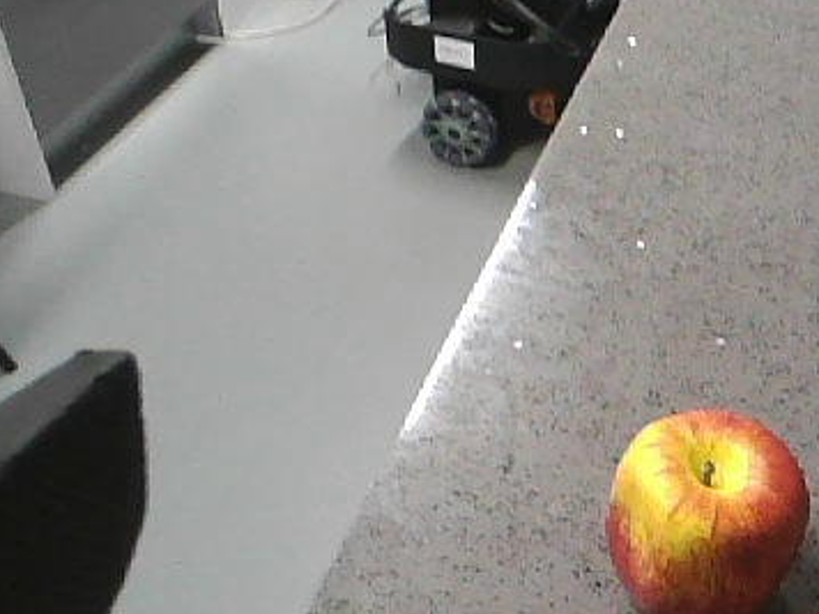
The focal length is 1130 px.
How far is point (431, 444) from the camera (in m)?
0.499
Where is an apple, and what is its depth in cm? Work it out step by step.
Location: (709, 502)
Edges: (608, 518), (808, 518)
Span in pixels = 808 - 608 = 200 px
Actual span ≈ 7.2 cm
Depth = focal length × actual span / span in pixels = 1130 × 7.2 / 200 = 40.7 cm
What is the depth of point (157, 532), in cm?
146.0
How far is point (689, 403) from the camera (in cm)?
51.6
